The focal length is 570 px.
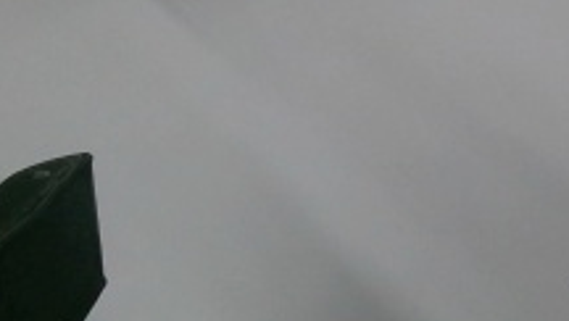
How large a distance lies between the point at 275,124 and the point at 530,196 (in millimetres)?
87

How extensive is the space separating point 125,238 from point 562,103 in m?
0.154

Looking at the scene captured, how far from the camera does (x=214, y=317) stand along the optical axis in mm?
164

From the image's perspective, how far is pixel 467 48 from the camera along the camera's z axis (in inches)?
8.45

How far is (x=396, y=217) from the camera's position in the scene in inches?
6.97

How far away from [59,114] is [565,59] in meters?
0.188

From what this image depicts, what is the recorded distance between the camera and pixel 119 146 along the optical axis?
8.00 inches

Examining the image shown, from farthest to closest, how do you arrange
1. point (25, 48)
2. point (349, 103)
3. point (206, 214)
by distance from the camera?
point (25, 48), point (349, 103), point (206, 214)

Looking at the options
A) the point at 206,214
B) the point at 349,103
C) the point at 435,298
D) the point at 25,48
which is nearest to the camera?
the point at 435,298

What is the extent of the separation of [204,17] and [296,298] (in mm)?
129

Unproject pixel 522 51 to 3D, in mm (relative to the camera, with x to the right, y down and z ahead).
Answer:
(90, -41, 212)

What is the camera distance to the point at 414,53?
0.215m

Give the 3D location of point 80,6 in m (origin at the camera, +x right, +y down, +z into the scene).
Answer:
(-0.089, -0.067, 0.249)

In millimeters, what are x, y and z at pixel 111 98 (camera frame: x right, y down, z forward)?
(-65, -23, 216)

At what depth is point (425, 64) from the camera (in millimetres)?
212

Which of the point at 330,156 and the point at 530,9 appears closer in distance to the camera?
the point at 330,156

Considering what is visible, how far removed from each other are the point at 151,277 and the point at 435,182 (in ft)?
0.305

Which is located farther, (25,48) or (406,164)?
(25,48)

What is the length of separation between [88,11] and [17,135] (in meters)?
0.068

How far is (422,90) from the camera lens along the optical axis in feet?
0.672

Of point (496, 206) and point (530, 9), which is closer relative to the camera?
point (496, 206)

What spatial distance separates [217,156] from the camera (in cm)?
19.6

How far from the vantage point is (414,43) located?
219mm
